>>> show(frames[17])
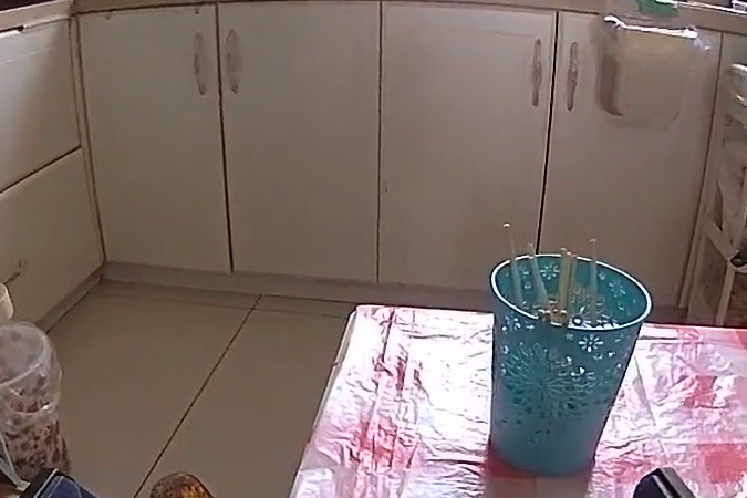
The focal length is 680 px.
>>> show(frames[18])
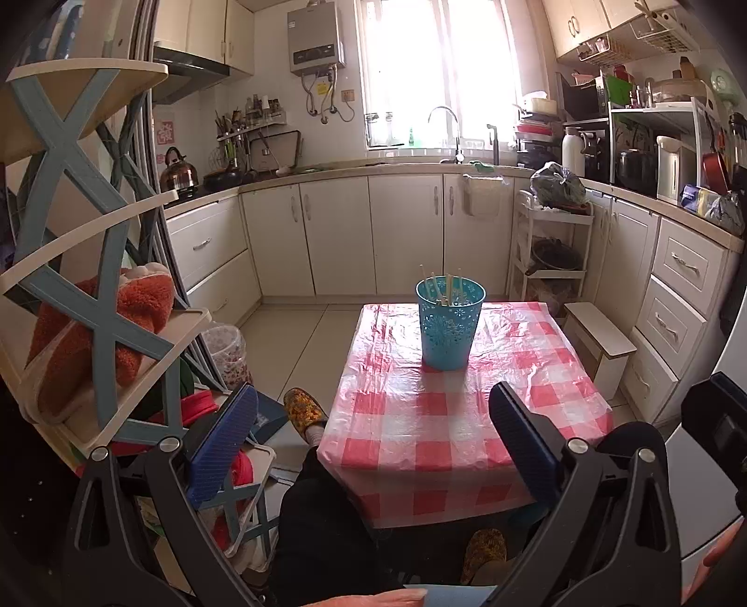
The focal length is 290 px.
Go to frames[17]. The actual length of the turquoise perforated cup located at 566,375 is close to 19.7 cm.
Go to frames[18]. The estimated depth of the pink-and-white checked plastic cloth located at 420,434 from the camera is 42.7 cm.
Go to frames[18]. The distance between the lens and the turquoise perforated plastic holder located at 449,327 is 50.3 cm.
